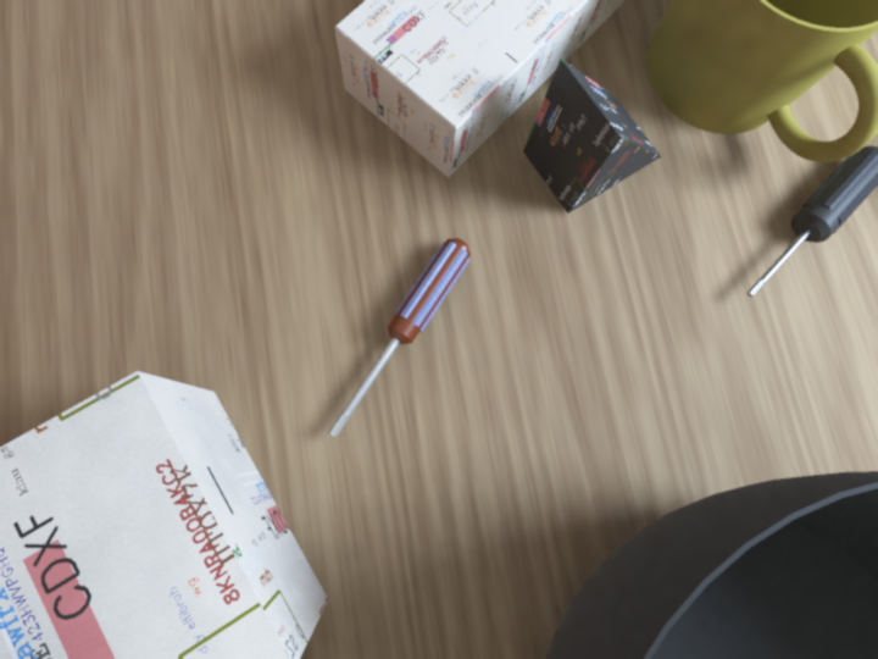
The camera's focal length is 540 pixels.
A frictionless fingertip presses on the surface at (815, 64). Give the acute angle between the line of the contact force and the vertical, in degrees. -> Approximately 89°
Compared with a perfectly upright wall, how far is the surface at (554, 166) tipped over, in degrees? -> Approximately 0°
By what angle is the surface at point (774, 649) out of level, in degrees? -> Approximately 0°
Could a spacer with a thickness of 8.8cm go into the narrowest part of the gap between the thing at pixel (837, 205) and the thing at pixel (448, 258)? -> Yes
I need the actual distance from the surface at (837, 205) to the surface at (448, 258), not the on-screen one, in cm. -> Approximately 19.8cm
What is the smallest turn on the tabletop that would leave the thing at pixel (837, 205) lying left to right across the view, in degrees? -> Approximately 44°
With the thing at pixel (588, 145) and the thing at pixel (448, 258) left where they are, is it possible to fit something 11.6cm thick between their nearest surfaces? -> No
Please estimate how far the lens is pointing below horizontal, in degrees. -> Approximately 78°
